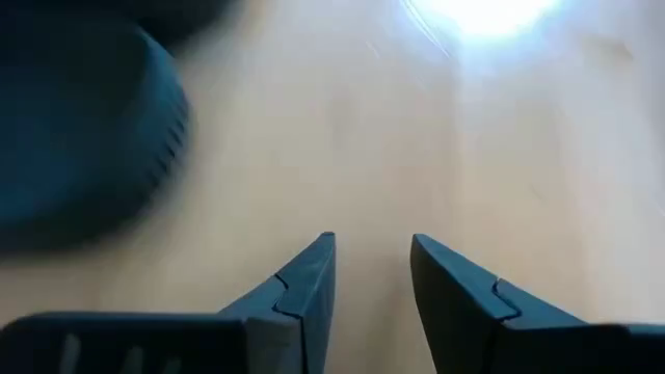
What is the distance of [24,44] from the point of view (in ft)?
0.36

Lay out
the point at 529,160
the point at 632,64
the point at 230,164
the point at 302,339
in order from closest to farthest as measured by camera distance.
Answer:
the point at 302,339 < the point at 230,164 < the point at 529,160 < the point at 632,64

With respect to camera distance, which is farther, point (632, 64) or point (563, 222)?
point (632, 64)

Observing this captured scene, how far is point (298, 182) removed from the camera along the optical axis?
0.375 feet

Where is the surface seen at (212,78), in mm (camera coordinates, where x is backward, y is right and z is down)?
(-128, -47, -42)

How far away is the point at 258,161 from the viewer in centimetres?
11.5

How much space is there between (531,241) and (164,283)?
0.12m

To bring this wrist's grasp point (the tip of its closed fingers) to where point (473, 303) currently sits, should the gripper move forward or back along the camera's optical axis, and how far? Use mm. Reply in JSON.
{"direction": "back", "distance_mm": 46}

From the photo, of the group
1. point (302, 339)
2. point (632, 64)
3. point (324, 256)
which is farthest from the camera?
point (632, 64)

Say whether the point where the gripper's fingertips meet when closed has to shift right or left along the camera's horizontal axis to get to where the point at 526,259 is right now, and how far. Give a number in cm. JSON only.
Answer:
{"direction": "right", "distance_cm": 5.6}

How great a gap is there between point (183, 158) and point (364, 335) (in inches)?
3.17

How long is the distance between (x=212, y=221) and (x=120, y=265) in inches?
1.09

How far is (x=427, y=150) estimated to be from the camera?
12.7 cm

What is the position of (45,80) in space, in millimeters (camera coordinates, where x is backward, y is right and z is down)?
(-104, -91, -34)

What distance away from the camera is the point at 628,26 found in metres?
0.19

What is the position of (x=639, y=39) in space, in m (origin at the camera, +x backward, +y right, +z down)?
(-0.185, 0.169, -0.083)

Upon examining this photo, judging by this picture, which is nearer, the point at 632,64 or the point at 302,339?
the point at 302,339

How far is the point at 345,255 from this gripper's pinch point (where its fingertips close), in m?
0.008

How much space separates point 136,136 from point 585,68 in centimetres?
20.3

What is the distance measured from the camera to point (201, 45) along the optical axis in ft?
0.44

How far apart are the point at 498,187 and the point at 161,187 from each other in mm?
118

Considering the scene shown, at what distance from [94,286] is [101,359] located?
6.9 centimetres

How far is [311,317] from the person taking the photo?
67 millimetres

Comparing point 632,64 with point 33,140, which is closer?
point 33,140

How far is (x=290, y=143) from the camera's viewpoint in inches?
4.73

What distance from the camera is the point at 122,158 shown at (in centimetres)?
9.5

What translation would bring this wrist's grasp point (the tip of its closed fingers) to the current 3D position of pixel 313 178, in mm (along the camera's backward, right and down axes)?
(-6, -18, -23)
